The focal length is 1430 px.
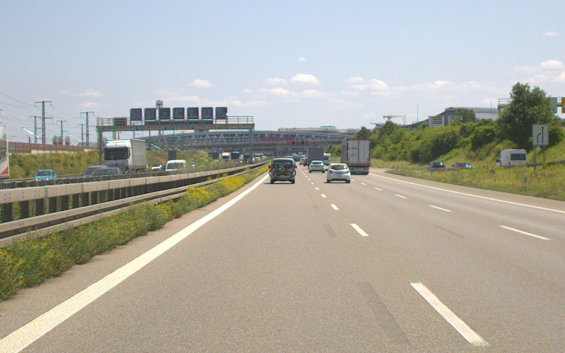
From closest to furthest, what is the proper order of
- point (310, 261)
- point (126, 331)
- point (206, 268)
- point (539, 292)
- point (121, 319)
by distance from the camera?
point (126, 331)
point (121, 319)
point (539, 292)
point (206, 268)
point (310, 261)

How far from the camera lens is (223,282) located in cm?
1814

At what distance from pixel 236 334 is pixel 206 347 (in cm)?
86

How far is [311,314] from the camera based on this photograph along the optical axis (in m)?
14.3

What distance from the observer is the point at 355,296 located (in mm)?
16296

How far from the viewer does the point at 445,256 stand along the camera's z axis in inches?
932

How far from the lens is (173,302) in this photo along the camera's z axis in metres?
15.4

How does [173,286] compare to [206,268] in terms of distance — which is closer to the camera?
[173,286]

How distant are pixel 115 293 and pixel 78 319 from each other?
2701 mm

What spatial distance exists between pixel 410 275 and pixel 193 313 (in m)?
5.46

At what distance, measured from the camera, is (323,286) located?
17.6m

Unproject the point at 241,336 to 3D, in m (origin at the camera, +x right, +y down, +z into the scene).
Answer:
(-0.36, 1.39, 12.50)

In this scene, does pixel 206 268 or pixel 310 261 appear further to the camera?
pixel 310 261

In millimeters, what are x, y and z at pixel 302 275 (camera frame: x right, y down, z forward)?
(263, 1318, 19104)

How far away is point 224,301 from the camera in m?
15.5

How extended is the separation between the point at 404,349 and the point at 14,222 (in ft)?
30.3

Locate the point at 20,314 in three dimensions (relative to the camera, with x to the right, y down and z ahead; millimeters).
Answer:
(-2597, 1362, 14208)

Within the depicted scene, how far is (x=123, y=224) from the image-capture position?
25.7 m

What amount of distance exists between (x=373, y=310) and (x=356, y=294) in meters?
1.74

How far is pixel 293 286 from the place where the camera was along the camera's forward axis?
57.6ft

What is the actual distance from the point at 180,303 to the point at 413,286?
11.6ft

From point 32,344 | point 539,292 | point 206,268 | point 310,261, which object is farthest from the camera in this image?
point 310,261

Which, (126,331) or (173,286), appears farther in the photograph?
(173,286)
